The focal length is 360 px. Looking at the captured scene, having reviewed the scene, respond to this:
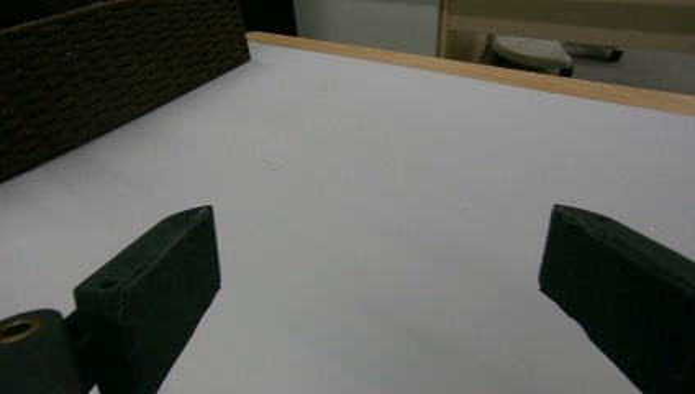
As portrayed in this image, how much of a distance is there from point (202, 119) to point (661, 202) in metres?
0.441

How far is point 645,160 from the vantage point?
0.288 meters

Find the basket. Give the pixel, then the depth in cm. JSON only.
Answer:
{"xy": [105, 74], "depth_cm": 39.5}

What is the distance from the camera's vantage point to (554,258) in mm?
86

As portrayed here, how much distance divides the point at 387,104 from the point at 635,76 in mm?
1746

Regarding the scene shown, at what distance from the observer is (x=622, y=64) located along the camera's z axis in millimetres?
1656

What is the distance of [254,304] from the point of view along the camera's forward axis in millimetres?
223

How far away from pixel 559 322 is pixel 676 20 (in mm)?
1312

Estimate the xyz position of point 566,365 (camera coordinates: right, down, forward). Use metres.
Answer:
(0.110, 0.084, 0.177)

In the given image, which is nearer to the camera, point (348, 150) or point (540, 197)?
point (540, 197)

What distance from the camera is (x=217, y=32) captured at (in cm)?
48.9

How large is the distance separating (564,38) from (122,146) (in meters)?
1.368

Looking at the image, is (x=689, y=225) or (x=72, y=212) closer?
(x=689, y=225)

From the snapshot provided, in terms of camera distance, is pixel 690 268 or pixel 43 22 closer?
pixel 690 268

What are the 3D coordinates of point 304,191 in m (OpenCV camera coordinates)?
(-0.036, -0.005, 0.302)

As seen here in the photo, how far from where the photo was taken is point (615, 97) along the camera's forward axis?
0.387 metres

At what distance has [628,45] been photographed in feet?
3.664

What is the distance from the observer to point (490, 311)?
0.667ft
